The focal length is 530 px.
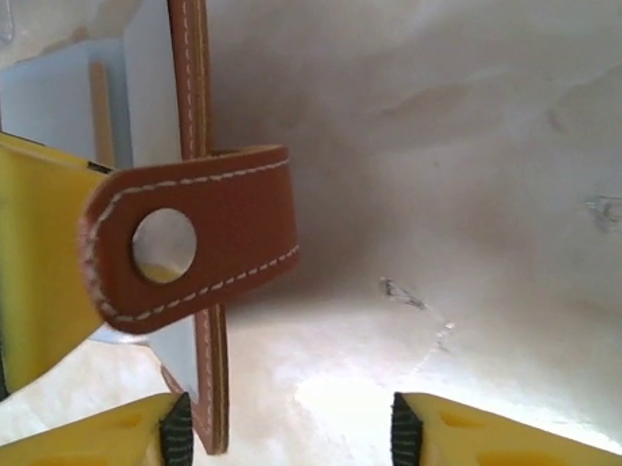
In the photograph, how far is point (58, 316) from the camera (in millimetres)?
77

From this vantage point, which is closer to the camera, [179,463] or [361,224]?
[179,463]

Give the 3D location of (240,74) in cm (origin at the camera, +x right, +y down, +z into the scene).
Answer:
(-2.0, -4.6, 15.1)

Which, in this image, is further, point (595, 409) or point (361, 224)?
point (361, 224)

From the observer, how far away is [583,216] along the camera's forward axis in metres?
0.111

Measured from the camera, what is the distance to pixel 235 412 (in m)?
0.167

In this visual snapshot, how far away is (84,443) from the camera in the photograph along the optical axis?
7.2 cm

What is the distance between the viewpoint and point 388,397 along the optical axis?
0.139 metres

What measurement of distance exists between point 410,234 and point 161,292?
0.068m

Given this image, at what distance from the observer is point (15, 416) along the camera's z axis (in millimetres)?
236

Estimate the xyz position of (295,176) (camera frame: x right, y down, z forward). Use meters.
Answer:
(-0.004, -0.016, 0.146)

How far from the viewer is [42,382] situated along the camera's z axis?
22.2 cm

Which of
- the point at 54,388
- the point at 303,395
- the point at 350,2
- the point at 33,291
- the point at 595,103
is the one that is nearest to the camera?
the point at 33,291

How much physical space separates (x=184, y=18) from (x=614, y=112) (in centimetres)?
8.6

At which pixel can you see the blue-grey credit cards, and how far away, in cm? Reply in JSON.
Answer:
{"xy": [61, 111], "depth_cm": 17.2}

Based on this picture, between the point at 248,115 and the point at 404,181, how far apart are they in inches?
2.00

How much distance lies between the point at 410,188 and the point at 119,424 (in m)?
0.083

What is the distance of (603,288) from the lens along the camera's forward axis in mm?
111
